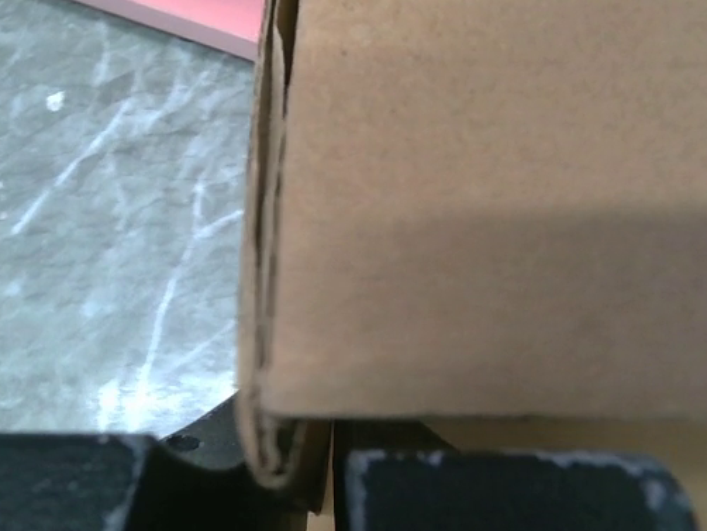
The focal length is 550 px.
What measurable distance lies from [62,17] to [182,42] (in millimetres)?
65

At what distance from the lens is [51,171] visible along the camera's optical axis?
255 mm

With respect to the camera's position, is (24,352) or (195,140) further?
(195,140)

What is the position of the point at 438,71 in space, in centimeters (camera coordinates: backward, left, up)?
(-7.0, -1.1, 2.4)

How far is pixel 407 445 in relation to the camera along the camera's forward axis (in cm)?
7.6

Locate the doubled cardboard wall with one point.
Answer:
(269, 361)

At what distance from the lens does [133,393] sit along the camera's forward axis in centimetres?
22.4

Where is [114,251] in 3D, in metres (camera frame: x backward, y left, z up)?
(-0.243, 0.106, 0.006)

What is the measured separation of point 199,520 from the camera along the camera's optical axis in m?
0.050

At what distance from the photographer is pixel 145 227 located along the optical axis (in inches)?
9.68

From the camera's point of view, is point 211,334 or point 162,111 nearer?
point 211,334

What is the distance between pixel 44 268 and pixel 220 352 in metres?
0.089

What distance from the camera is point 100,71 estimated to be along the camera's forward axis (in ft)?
0.887

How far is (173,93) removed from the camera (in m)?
0.266

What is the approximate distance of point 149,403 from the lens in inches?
8.78

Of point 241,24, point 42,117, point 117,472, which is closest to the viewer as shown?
point 117,472

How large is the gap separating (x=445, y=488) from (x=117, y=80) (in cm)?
28.5
